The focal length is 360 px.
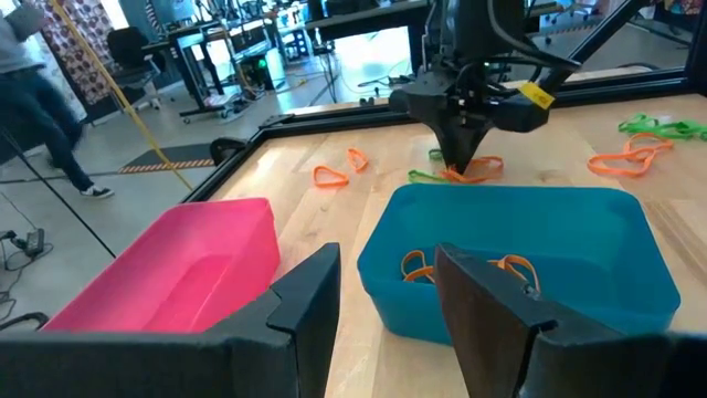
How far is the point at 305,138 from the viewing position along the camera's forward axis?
0.68 meters

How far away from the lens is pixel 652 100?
540mm

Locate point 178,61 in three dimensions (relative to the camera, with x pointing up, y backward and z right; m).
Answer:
(1.576, -3.973, -1.994)

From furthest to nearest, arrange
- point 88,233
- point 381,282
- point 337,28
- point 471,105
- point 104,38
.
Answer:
1. point 104,38
2. point 88,233
3. point 337,28
4. point 471,105
5. point 381,282

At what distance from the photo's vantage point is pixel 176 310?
34.7cm

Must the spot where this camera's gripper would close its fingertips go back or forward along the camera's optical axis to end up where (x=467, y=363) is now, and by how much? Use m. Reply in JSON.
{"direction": "back", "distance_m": 0.025}

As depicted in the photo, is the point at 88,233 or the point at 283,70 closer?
the point at 88,233

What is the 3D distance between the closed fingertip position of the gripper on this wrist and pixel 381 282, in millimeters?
135

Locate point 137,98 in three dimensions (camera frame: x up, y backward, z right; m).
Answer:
(1.373, -4.712, -2.910)

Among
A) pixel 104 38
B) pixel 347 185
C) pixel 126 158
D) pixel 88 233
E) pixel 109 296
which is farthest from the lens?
pixel 104 38

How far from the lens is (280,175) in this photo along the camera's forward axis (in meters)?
0.57

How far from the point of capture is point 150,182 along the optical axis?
292.0 centimetres

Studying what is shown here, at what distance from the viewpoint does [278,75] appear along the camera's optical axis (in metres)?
4.61

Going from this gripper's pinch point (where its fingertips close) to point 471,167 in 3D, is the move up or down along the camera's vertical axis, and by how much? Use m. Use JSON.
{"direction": "up", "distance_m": 0.065}

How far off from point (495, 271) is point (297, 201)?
418 mm

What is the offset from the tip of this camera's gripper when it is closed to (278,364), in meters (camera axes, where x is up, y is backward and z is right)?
(-0.004, 0.059, -0.021)

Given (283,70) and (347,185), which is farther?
(283,70)

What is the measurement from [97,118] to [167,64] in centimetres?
131.7

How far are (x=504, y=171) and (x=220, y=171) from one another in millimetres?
430

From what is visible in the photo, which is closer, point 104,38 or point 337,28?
point 337,28

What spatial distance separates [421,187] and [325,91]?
389.4 cm

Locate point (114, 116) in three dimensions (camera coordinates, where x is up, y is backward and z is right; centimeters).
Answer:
(125.1, -517.5, -353.8)

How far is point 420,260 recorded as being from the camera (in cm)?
33.8

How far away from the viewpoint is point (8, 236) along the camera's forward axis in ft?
7.62

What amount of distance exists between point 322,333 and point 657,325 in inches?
7.65

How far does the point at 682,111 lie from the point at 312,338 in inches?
25.36

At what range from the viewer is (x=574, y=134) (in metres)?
0.50
